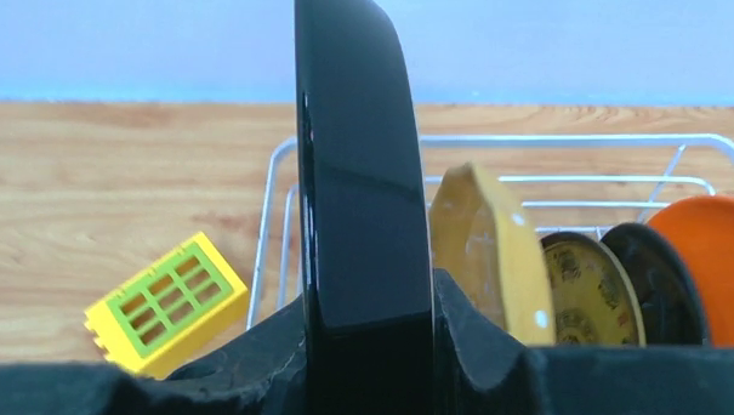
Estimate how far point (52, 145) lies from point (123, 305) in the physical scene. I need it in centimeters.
21.3
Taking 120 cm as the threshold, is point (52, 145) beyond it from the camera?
No
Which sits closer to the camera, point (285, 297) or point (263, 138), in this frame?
point (285, 297)
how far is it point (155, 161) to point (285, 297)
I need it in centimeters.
18.6
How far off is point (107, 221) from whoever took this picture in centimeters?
45.7
